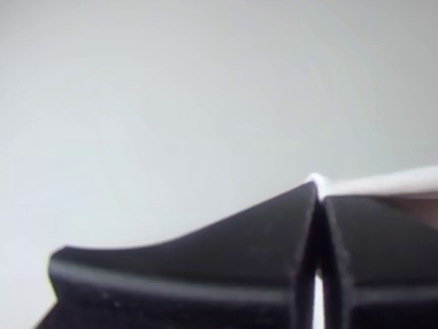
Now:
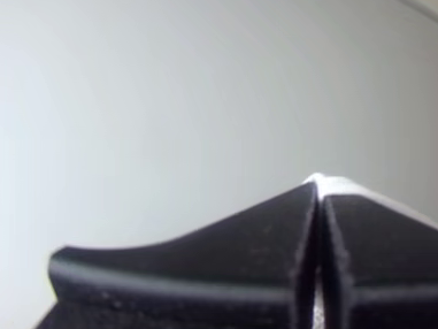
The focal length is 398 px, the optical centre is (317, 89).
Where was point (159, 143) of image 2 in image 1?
[334, 159]
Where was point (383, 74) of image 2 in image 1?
out of view
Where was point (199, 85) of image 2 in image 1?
[368, 84]
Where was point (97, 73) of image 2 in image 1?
[244, 92]
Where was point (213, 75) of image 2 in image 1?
[381, 69]
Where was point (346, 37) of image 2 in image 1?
out of view
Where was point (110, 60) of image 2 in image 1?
[258, 74]
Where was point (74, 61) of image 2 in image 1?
[214, 84]
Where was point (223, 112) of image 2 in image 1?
[402, 109]
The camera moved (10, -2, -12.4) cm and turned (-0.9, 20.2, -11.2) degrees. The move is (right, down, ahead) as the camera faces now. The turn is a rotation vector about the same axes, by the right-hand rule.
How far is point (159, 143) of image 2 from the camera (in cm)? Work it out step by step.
In image 1: (334, 159)
Lens distortion: too large to triangulate
Depth ≈ 79.8 cm
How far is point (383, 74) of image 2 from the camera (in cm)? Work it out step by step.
In image 1: out of view, so can't triangulate
Depth ≈ 118.0 cm
